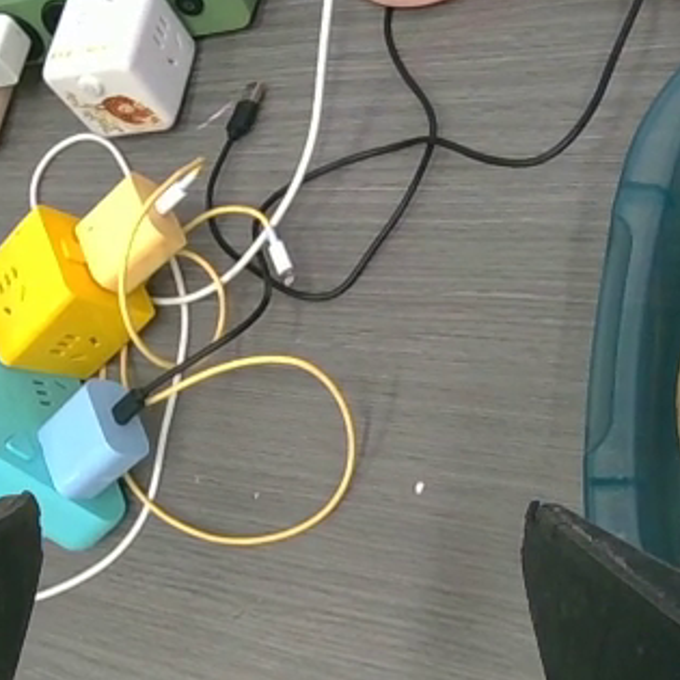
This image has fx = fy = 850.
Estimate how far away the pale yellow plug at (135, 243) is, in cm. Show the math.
True size: about 4.3 cm
Endpoints: (100, 203), (159, 269)
Apparent size = sqrt((159 - 100)^2 + (269 - 203)^2) = 89 px
Distance from the camera = focal length * true size / apparent size = 850 * 4.3 / 89 = 41.1 cm
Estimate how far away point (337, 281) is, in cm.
41.5
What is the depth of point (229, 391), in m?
0.427
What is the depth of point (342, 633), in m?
0.377
